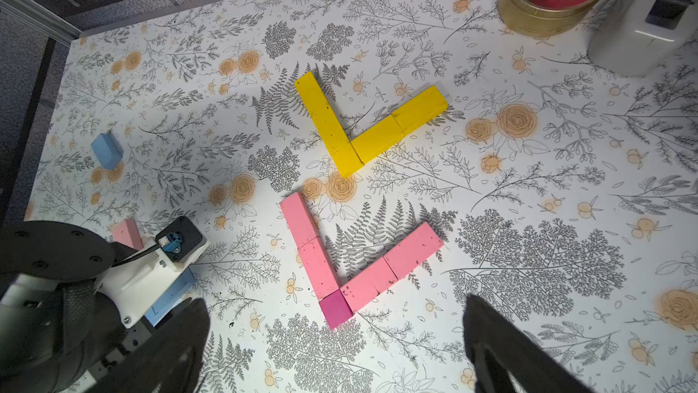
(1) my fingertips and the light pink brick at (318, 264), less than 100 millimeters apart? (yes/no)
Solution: No
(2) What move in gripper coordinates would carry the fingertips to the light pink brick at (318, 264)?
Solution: 20 millimeters to the left, 148 millimeters down, 163 millimeters forward
